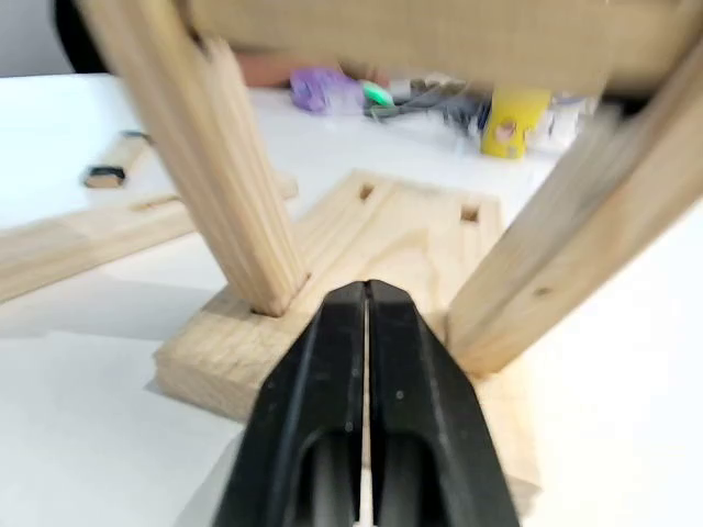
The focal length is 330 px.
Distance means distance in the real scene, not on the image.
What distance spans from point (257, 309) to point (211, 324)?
18 mm

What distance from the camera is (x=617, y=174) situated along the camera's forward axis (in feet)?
0.207

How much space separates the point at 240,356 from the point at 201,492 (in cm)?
4.2

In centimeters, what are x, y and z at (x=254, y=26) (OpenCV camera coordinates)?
(-1.9, -4.8, 6.4)

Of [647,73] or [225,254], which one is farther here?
[225,254]

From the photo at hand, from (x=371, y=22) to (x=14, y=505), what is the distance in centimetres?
15.4

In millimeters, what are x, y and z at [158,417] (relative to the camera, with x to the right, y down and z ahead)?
(-69, 49, 117)

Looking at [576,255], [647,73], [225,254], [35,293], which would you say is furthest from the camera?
[35,293]

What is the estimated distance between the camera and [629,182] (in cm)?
6.2

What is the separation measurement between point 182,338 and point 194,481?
1.84 inches

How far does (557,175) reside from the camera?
8.3 cm

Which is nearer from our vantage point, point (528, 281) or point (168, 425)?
point (528, 281)

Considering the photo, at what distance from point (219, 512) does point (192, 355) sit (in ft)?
0.263

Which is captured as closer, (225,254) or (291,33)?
(291,33)

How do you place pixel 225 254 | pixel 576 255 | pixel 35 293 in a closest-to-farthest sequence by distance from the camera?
1. pixel 576 255
2. pixel 225 254
3. pixel 35 293

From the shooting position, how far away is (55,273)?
0.572 ft

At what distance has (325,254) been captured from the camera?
172 millimetres

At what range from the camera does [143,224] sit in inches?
8.55

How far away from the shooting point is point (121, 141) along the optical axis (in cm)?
33.2

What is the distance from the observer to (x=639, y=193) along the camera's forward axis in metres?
0.063

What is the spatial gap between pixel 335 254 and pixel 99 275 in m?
0.127

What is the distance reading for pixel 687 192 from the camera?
0.061 metres

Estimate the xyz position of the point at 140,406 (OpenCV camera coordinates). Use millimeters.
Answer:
(-77, 46, 120)
